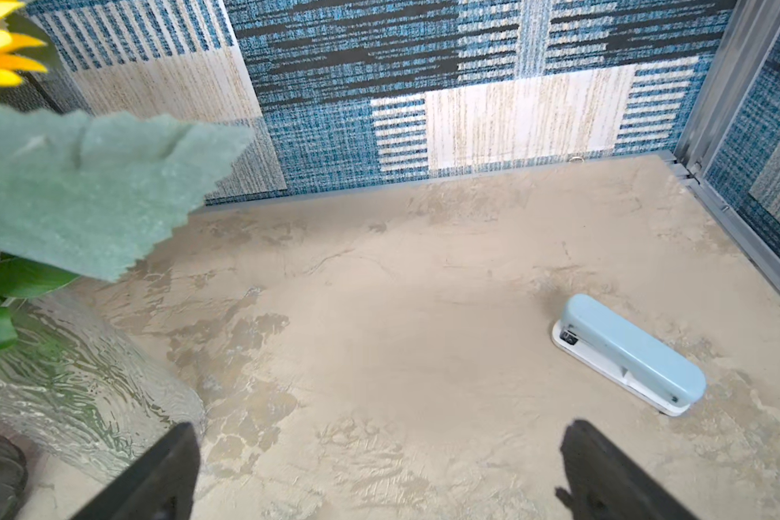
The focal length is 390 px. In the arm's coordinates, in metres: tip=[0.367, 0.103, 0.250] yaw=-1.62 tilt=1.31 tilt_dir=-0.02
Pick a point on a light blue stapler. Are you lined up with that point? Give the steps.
Light blue stapler: at (627, 352)
Going straight down, the gripper lands: below the image
Offset right in the image ~ 0.164 m
Offset up in the image ~ 0.127 m
Image right, in the arm's axes = (cos(yaw), sin(yaw)) = (cos(-1.62), sin(-1.62)) = (-0.049, -0.999)
Image up, in the arm's axes = (-sin(yaw), cos(yaw)) = (0.999, -0.049)
Move = offset right * image right + offset up * image up = 0.164 * (-0.049, -0.999) + 0.127 * (0.999, -0.049) = (0.119, -0.170) m
Goal = tip + move = (0.367, 0.103) + (0.119, -0.170) = (0.486, -0.067) m
Distance to move = sqrt(0.119**2 + (-0.170)**2) = 0.208 m
Lined up (within 0.02 m)? 0.208 >= 0.02, so no
